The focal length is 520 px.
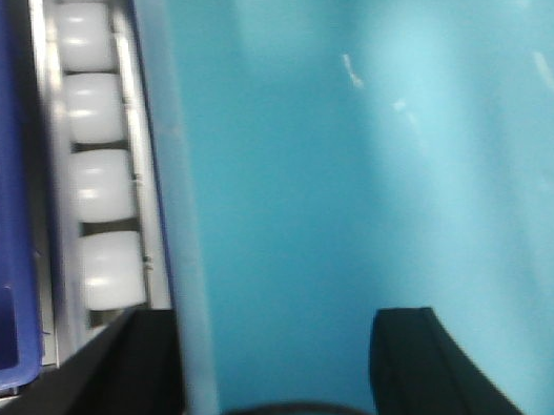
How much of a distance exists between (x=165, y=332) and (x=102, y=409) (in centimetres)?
2.0

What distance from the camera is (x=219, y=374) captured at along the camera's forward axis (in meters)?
0.200

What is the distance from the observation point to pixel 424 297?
0.210 m

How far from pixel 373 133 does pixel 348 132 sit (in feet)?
0.033

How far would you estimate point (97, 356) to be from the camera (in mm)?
94

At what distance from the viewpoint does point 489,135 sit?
0.216m

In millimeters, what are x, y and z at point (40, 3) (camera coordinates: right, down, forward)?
(-117, -101, 258)

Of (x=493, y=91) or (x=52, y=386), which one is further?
(x=493, y=91)

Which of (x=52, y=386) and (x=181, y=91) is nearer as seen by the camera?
(x=52, y=386)

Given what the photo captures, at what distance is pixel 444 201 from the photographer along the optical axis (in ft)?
0.680

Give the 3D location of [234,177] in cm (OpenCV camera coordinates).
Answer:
(-1.8, -1.3, 22.0)

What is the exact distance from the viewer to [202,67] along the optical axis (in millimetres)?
227

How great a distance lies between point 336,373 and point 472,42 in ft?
0.486

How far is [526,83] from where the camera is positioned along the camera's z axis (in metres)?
0.223

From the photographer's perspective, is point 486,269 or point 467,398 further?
point 486,269

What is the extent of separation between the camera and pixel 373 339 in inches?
4.40

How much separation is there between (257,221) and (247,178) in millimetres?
19

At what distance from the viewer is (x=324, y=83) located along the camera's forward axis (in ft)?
0.700

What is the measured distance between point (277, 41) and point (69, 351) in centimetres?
16.7

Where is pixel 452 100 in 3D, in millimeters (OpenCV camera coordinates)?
(72, -44, 214)

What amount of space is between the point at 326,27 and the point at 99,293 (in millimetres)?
152
